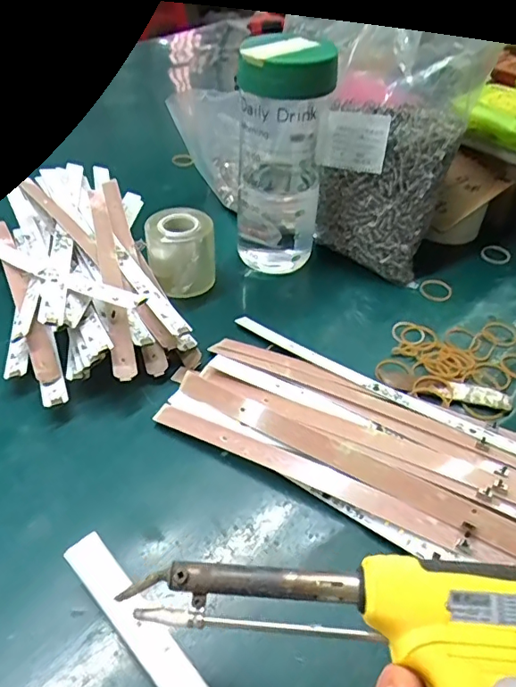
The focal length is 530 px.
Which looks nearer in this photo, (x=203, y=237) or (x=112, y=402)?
(x=112, y=402)

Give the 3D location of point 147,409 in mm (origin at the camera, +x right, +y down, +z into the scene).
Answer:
(-86, 51, 411)

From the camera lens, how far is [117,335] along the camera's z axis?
422 millimetres

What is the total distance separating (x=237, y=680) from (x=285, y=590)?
81 mm

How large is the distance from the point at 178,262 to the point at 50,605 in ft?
0.980

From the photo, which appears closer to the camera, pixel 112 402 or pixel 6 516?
pixel 6 516

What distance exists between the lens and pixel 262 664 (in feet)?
0.912

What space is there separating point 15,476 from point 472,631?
0.298m

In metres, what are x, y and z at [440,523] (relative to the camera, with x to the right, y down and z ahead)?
(0.114, 0.112, 0.329)

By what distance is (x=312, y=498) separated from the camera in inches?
13.91

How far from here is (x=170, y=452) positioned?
0.385 m

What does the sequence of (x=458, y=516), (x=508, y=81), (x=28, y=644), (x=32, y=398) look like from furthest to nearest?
1. (x=508, y=81)
2. (x=32, y=398)
3. (x=458, y=516)
4. (x=28, y=644)

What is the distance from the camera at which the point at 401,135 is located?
518 mm

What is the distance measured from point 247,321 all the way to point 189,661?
285 mm

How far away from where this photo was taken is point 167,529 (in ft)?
1.110

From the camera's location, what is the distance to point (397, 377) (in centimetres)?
44.0

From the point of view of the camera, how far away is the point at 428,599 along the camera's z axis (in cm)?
21.9

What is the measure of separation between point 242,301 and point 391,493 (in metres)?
0.268

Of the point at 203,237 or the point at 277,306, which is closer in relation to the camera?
the point at 203,237

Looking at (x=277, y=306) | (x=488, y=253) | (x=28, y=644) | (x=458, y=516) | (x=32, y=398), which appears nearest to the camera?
(x=28, y=644)

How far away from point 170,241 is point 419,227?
24.8cm

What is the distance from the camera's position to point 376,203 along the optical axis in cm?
52.4

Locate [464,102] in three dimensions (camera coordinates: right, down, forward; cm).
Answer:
(20.9, -24.4, 53.3)
